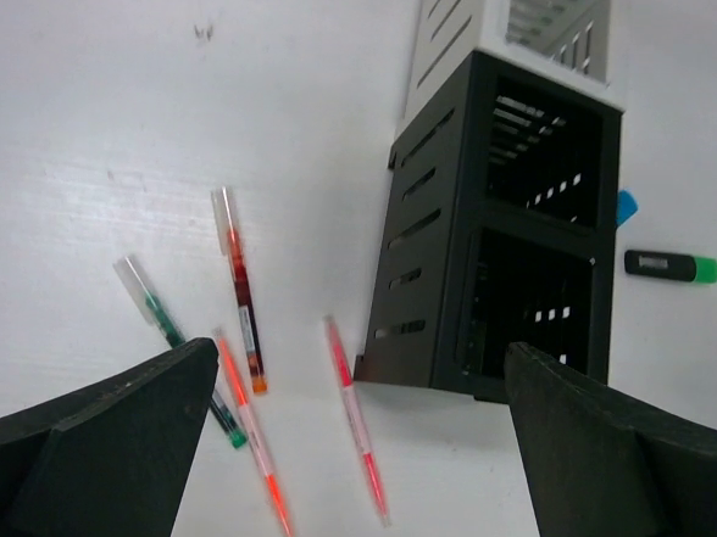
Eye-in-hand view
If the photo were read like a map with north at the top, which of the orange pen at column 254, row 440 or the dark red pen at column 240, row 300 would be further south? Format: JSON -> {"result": "the orange pen"}
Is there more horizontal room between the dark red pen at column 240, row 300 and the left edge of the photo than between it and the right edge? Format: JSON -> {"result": "no"}
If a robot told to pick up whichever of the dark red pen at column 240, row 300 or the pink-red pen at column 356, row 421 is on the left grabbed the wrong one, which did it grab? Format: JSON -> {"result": "the pink-red pen"}
